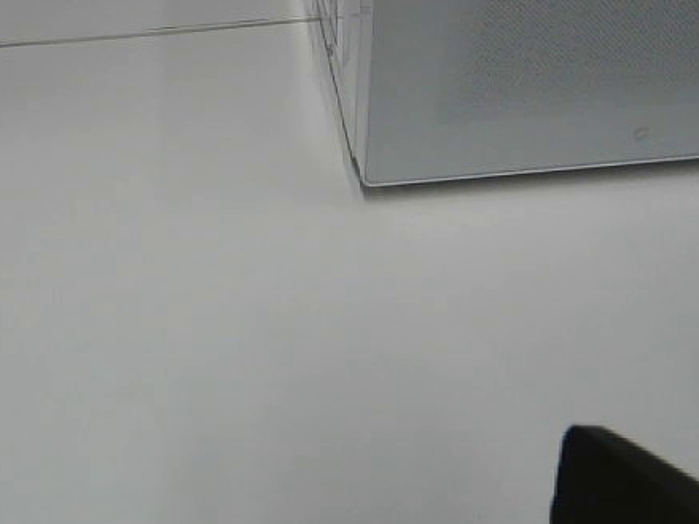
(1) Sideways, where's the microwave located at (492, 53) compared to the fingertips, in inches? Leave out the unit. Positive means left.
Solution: -5.8
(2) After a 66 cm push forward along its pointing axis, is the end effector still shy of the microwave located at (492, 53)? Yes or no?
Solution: No
